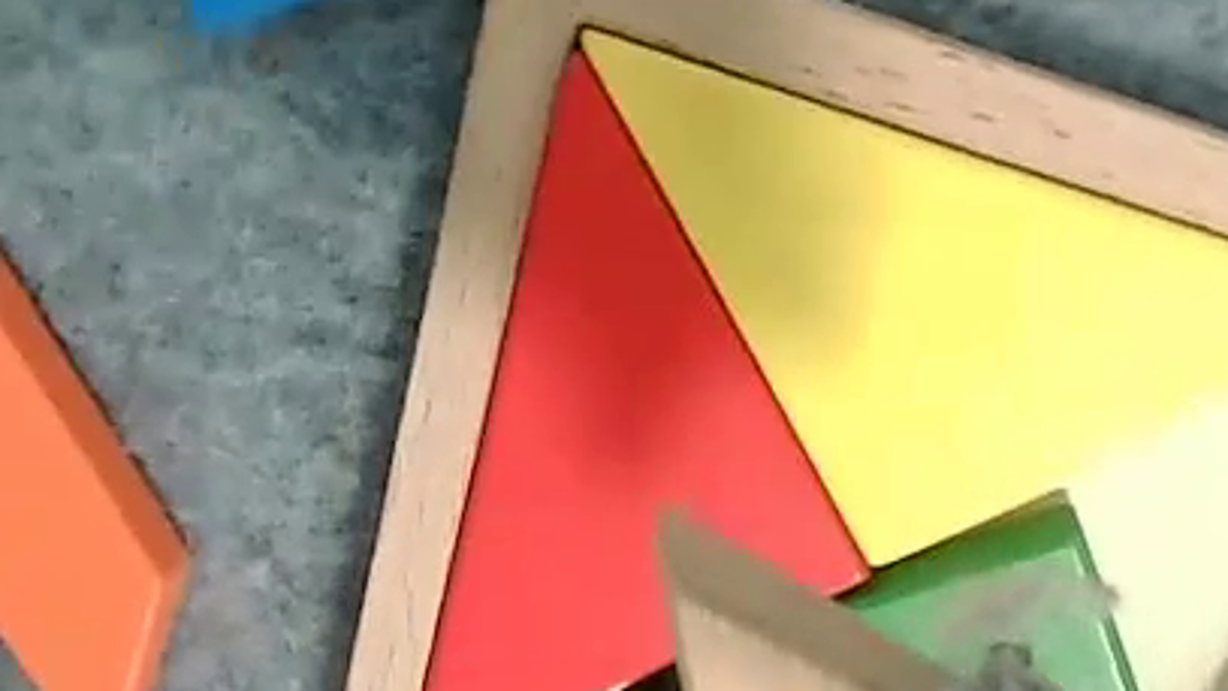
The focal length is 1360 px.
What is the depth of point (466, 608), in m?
0.174
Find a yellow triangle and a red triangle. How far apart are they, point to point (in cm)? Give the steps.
Yellow triangle: at (963, 324), depth ≈ 15.4 cm
Red triangle: at (635, 408), depth ≈ 16.1 cm
Offset in the image plane ≈ 3.9 cm
Depth offset = 16.1 - 15.4 = 0.7 cm
Distance = √(offset in the image plane² + depth offset²) = √(3.9² + 0.7²) = 4.0 cm
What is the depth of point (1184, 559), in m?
0.173
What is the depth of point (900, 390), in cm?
15.8
